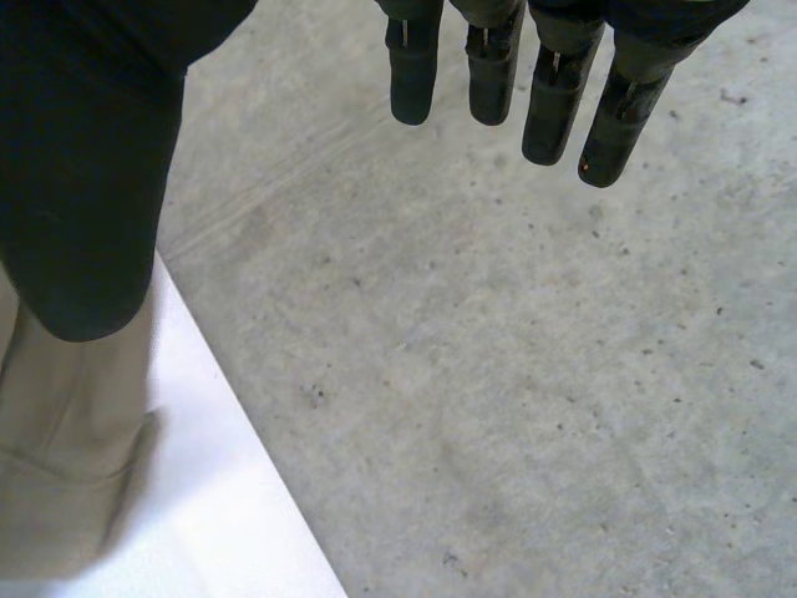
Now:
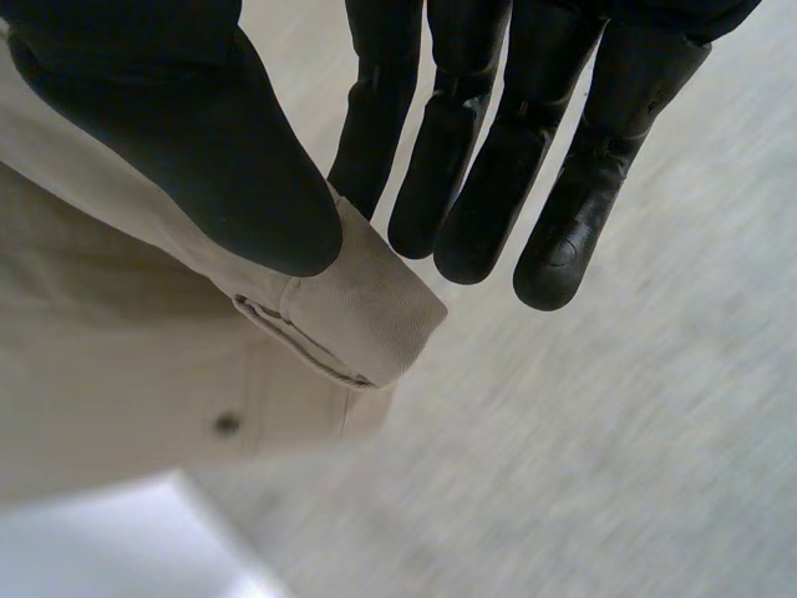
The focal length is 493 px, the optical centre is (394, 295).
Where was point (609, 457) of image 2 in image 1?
[777, 456]
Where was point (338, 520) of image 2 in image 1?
[399, 440]
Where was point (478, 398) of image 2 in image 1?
[622, 335]
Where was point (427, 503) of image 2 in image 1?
[519, 450]
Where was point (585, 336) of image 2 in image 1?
[788, 293]
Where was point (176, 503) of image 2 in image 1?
[204, 365]
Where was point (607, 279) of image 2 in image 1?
out of view
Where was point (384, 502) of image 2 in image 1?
[463, 434]
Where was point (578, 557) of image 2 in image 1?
[699, 569]
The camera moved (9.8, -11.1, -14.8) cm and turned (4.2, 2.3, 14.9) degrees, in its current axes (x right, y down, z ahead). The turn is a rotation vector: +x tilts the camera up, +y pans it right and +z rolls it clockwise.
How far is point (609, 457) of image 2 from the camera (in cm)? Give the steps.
Match in image 1: (777, 456)
Lens distortion: small
Corrected for the turn = (777, 456) rotated by (-4.2, -2.3, -14.9) degrees = (786, 389)
Parallax in x = 786 - 609 = 177 px
Pixels from centre = 786 - 394 = 392 px
Depth = (focal length * move right - pixels from centre * move ahead) / parallax = (493 * 9.8 - 392 * (-14.8)) / 177 = (4831.4 - (-5801.6)) / 177 = 10633 / 177 = 60.1 cm
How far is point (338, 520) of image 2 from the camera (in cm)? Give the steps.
Match in image 1: (399, 440)
Lens distortion: small
Corrected for the turn = (399, 440) rotated by (-4.2, -2.3, -14.9) degrees = (422, 476)
Parallax in x = 422 - 338 = 84 px
Pixels from centre = 422 - 394 = 28 px
Depth = (focal length * move right - pixels from centre * move ahead) / parallax = (493 * 9.8 - 28 * (-14.8)) / 84 = (4831.4 - (-414.4)) / 84 = 5245.8 / 84 = 62.5 cm
